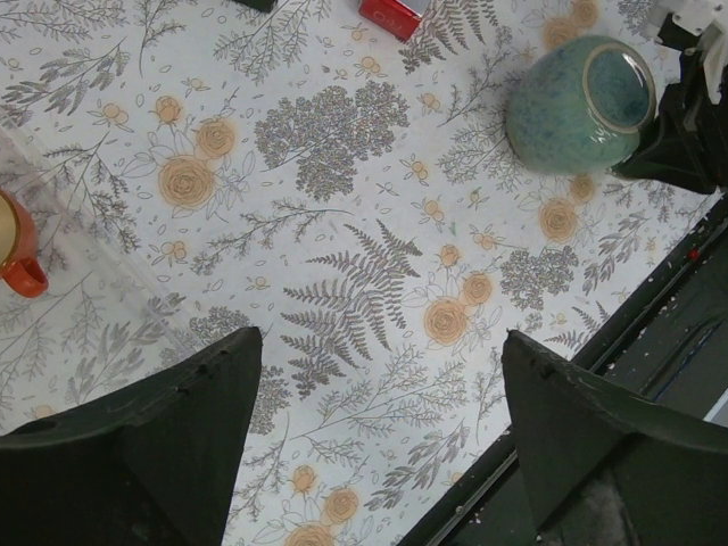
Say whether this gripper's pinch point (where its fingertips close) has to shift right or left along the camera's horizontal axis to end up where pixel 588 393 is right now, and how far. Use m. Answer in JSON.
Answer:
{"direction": "right", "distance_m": 0.039}

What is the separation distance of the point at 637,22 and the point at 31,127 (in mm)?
548

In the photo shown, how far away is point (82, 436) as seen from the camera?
0.069 meters

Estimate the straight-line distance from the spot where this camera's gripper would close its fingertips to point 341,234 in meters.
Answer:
0.261

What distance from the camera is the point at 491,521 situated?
42.8 cm

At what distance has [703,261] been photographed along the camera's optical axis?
49.2 centimetres

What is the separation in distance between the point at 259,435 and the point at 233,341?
11.00 inches

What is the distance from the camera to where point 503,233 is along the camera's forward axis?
0.439 m

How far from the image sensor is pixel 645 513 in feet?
0.216

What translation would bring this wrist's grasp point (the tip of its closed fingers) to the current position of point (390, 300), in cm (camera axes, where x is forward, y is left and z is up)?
(26.3, -1.8, -0.3)

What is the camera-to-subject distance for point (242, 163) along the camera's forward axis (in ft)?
1.269

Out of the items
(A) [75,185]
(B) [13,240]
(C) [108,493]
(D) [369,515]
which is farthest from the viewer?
(D) [369,515]

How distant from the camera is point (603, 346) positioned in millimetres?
463

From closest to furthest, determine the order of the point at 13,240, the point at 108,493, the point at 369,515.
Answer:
the point at 108,493
the point at 13,240
the point at 369,515

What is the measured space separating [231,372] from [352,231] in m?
0.290

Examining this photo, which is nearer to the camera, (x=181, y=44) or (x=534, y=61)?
(x=181, y=44)

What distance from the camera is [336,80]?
1.331ft

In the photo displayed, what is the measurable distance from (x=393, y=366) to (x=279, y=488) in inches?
5.19

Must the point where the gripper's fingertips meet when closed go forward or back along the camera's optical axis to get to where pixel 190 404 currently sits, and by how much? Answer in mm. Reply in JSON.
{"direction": "back", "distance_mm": 51}

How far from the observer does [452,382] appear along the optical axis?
16.66 inches

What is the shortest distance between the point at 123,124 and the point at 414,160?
22.7 cm

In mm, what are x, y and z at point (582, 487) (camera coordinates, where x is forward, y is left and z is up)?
(87, -40, -39)

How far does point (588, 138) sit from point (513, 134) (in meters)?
0.074

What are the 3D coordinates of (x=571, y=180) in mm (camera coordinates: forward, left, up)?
(457, -198, 88)

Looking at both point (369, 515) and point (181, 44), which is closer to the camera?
point (181, 44)

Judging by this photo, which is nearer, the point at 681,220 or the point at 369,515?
the point at 369,515

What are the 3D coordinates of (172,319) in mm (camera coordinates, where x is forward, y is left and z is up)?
(372, 143, -35)
